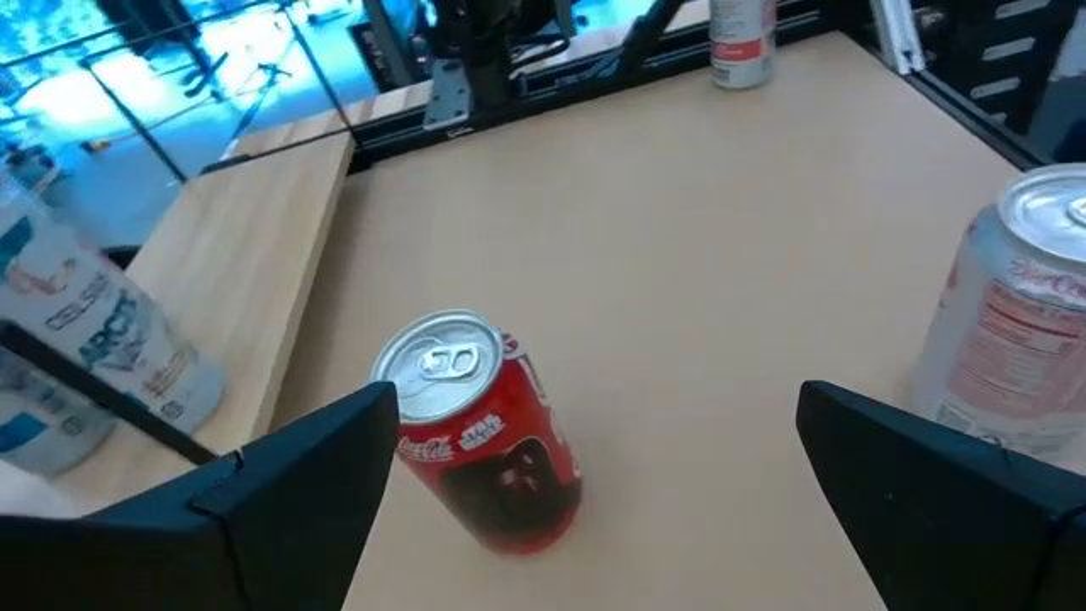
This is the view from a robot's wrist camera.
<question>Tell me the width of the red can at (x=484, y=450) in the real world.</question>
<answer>6.1 cm</answer>
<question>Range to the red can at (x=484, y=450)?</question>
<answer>21.0 cm</answer>
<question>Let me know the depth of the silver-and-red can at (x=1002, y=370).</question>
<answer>21.9 cm</answer>
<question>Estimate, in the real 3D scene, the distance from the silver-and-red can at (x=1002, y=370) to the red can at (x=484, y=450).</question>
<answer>20.9 cm</answer>
